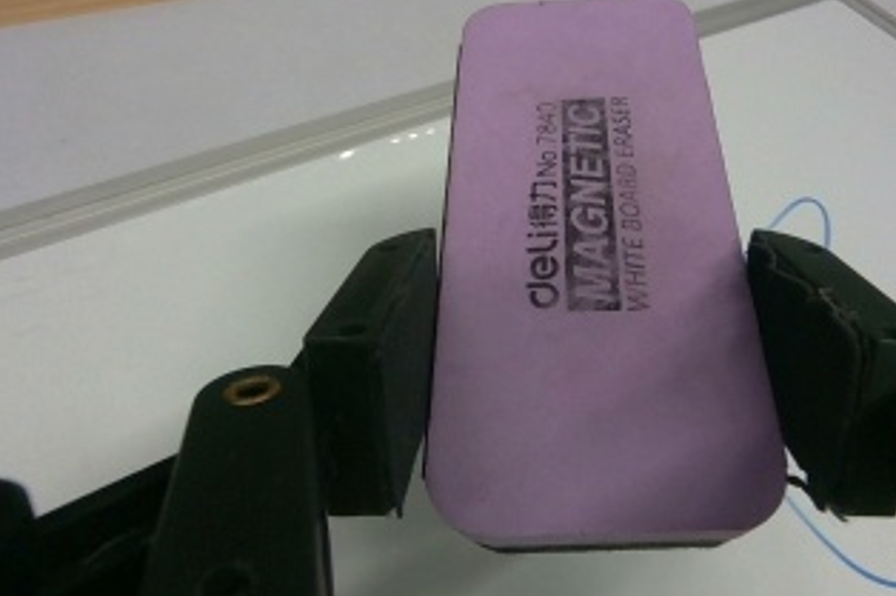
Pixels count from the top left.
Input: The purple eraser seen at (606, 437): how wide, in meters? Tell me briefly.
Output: The estimated width of the purple eraser seen at (606, 437) is 0.048 meters.
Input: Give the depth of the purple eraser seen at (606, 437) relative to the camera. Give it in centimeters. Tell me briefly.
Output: The purple eraser seen at (606, 437) appears at a camera distance of 8.6 centimeters.
